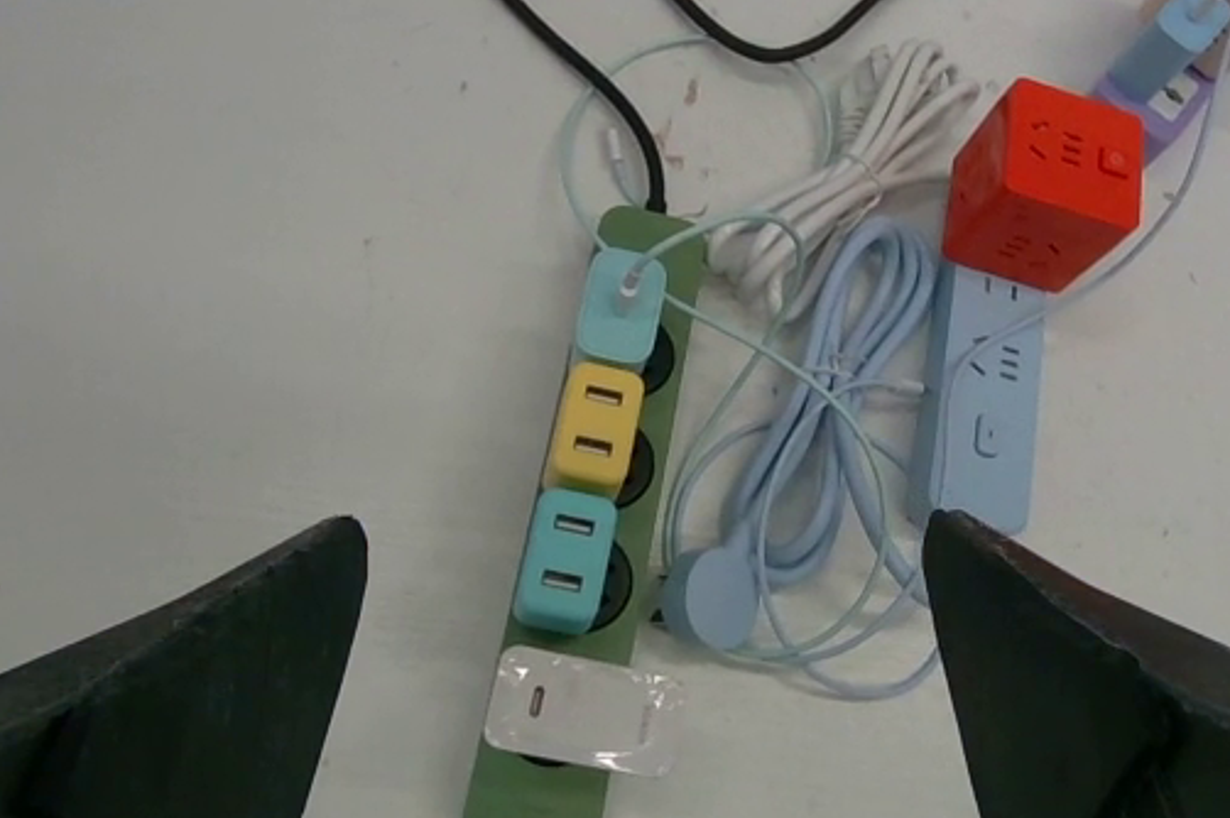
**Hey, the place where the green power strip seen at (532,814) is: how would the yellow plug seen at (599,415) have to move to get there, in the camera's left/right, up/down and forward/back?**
2.2 cm to the left, 13.2 cm down, 0.2 cm back

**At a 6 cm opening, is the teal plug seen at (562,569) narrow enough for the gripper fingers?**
yes

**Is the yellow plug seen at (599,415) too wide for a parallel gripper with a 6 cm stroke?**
no

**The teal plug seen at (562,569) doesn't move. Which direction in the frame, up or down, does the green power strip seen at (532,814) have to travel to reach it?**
up

